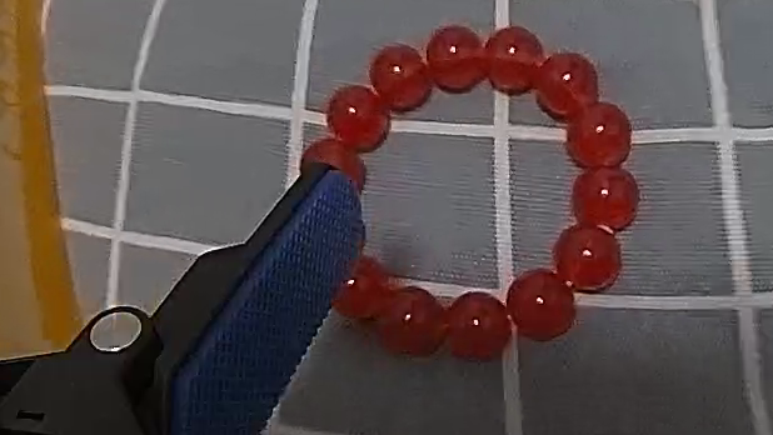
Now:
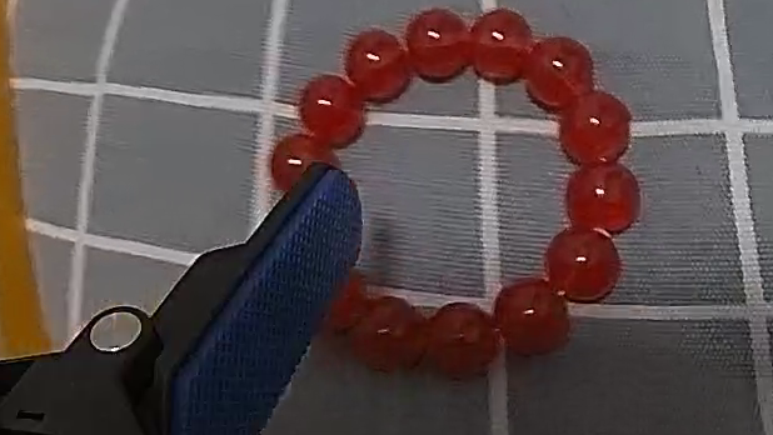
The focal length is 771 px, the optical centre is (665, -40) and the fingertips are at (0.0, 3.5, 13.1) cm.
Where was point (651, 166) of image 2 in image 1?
[650, 170]
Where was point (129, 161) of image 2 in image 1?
[165, 164]
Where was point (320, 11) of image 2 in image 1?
[346, 27]
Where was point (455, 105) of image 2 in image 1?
[472, 114]
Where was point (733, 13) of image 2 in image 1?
[727, 31]
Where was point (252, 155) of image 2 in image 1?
[283, 159]
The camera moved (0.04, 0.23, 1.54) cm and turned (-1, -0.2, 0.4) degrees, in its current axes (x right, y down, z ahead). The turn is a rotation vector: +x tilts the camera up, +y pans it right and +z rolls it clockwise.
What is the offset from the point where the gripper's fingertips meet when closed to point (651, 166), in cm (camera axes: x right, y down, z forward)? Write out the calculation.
Match in image 1: (650, 170)
Lens distortion: too large to triangulate
Depth by eye ≈ 14.3 cm
Right of the camera = (x - centre x) × depth / focal length = (651 - 665) × 14.3 / 771 = -0.3 cm
Down from the camera = (y - centre y) × depth / focal length = (166 - (-40)) × 14.3 / 771 = 3.8 cm
Offset = (right, down, depth) - fingertips = (-0.3, 3.8, 14.3) - (0.0, 3.5, 13.1) = (-0.3, 0.3, 1.2) cm
Is that point where the fingertips would close? maybe
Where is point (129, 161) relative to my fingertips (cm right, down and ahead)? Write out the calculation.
Match in image 1: (165, 164)
Lens distortion: too large to triangulate
Depth by eye ≈ 13.6 cm
Right of the camera ≈ -11.9 cm
Down from the camera ≈ 4.5 cm
Offset = (right, down, depth) - fingertips = (-11.9, 4.5, 13.6) - (0.0, 3.5, 13.1) = (-11.9, 1.0, 0.5) cm
Is that point where the fingertips would close? no
